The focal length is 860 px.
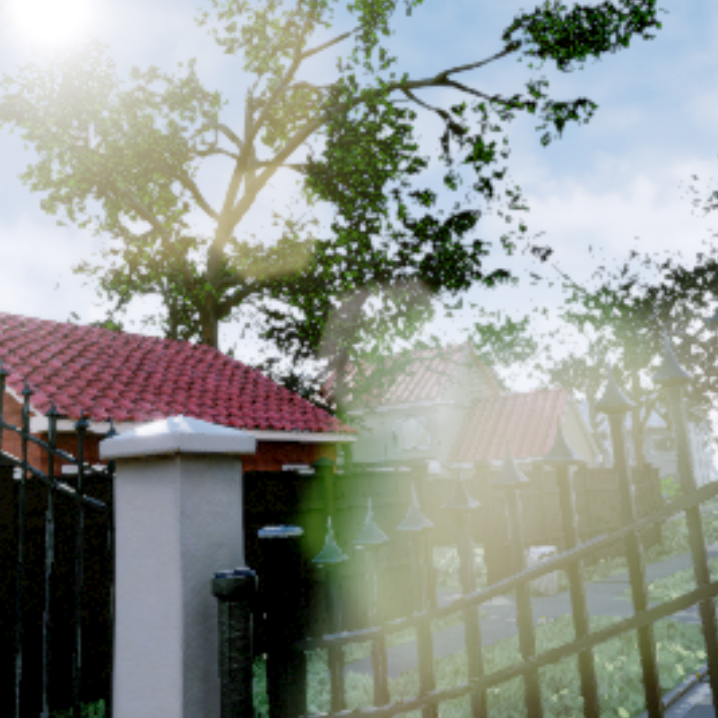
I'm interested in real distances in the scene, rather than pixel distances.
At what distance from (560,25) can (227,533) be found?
33.1 metres

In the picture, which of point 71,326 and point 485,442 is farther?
point 485,442

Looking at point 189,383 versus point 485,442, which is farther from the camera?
point 485,442

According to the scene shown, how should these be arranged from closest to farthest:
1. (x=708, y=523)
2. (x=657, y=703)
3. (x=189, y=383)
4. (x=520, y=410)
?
(x=657, y=703) → (x=189, y=383) → (x=708, y=523) → (x=520, y=410)

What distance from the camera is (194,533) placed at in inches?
127

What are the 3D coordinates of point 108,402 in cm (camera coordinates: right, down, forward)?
(-532, 85, 1809)

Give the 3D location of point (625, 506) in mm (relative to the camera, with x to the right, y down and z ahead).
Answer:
(716, 390, 2427)

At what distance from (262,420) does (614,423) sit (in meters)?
19.5

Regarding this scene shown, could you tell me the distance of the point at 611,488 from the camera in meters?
25.0

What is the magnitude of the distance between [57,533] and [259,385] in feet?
52.4

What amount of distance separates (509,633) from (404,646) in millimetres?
1749

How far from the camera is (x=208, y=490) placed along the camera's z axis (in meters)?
3.31

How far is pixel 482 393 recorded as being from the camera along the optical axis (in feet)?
155

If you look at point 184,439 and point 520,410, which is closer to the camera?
point 184,439

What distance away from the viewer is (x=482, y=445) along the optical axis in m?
42.4

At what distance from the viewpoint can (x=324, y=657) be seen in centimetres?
1180

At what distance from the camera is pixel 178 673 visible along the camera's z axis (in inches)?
122

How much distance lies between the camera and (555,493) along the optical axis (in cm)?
2151

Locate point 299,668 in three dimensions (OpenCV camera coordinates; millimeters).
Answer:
(-208, 1020, 2985)

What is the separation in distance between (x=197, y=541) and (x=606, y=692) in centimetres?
742

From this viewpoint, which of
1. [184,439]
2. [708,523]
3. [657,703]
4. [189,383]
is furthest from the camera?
[708,523]

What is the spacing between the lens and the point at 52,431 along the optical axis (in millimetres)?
3872

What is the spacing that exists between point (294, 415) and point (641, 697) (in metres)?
15.3
